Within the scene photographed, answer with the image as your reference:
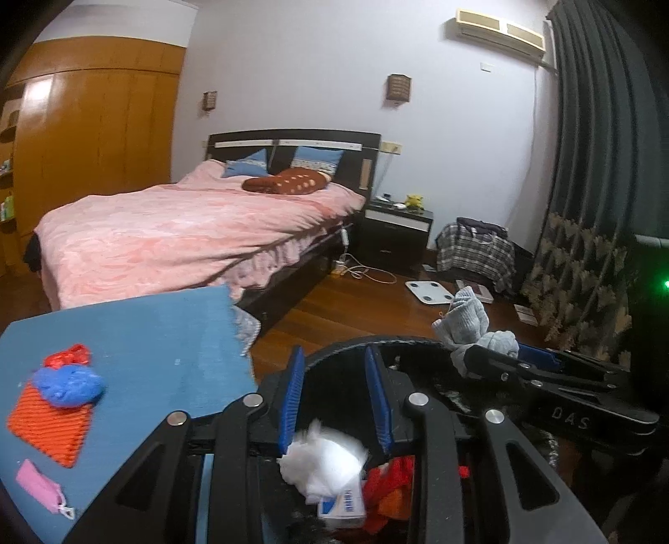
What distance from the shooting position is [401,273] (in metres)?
1.860

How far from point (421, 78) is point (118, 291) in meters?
2.372

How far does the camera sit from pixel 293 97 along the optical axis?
6.309 ft

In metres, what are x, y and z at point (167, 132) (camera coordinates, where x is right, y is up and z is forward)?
(-2.239, 2.047, 2.428)

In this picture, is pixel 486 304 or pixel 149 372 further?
pixel 486 304

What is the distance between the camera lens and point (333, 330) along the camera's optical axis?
3.969ft

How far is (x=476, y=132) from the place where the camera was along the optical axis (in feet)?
5.108

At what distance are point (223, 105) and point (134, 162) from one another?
1.330 m

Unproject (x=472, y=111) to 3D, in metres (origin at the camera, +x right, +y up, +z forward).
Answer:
(1.113, 1.402, 1.496)

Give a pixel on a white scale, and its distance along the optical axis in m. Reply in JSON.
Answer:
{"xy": [429, 291], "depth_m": 1.648}

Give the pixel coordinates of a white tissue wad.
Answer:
(322, 460)

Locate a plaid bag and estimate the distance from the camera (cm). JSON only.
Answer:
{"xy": [477, 251], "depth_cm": 167.4}

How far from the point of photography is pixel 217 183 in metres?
1.805

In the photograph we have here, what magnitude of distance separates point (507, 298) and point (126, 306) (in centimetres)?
220.3

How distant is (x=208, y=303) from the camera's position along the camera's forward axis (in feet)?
1.358

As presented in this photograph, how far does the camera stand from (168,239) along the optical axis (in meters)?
0.637

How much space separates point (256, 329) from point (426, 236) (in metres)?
1.454

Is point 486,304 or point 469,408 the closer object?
point 469,408

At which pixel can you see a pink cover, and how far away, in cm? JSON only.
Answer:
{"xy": [188, 234], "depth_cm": 69.6}

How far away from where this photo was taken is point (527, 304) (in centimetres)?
160.6

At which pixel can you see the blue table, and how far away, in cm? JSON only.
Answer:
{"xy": [146, 335], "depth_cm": 31.0}

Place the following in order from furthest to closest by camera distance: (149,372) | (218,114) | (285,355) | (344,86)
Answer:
(218,114) > (344,86) > (285,355) > (149,372)

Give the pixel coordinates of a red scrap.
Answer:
(69, 356)
